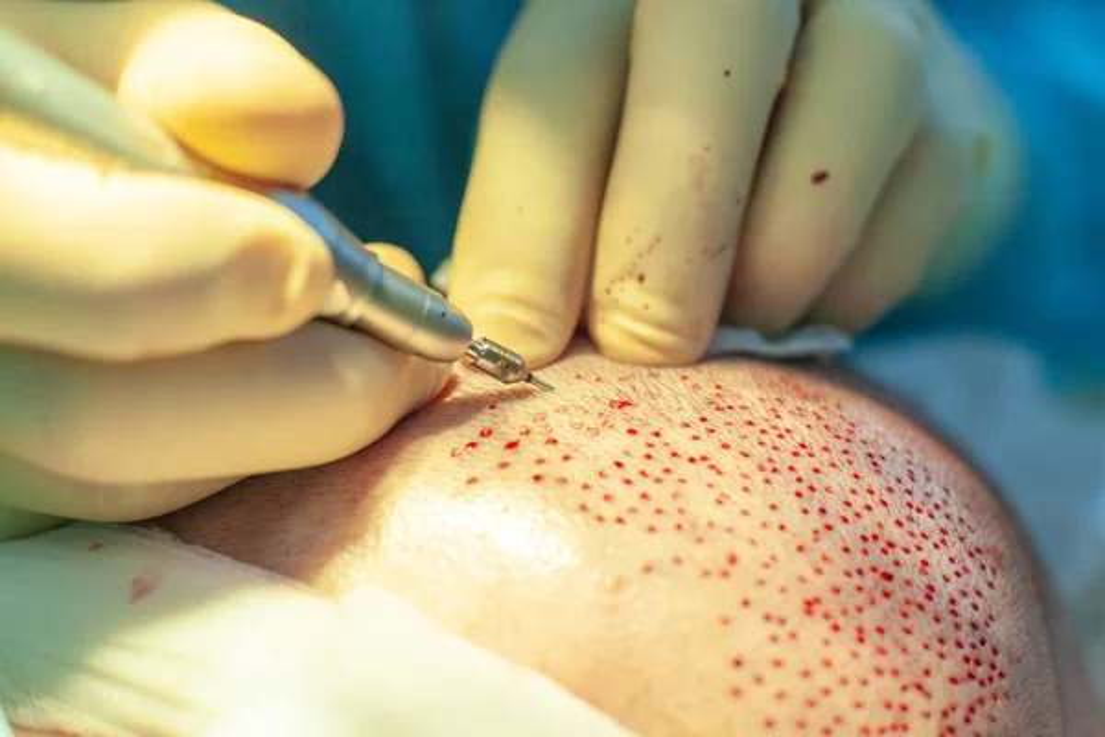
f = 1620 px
distance from camera to the metal handpiece @ (380, 293)? Answer in a sentence.

The photo places the metal handpiece @ (380, 293) at a depth of 249 mm.

I'd like the distance from the camera to pixel (350, 6). Answer in a sentence.

The distance between the lens and pixel (350, 6) is 330 mm.

So is pixel (65, 415) further from the camera than 110 mm, would you say? Return a boolean.

true

How much distance separates the camera from pixel (641, 46)? Answer in a sentence.

The photo places pixel (641, 46) at a depth of 290 mm.

From the camera, how far is pixel (295, 111)? Answer in a sentence.

From where the picture was taken, pixel (295, 111) is about 234 mm away.

Pixel (641, 46) and the metal handpiece @ (380, 293): distance? Answer in a sentence.

The Euclidean distance from pixel (641, 46) to the metal handpiece @ (380, 293) measures 75 mm.

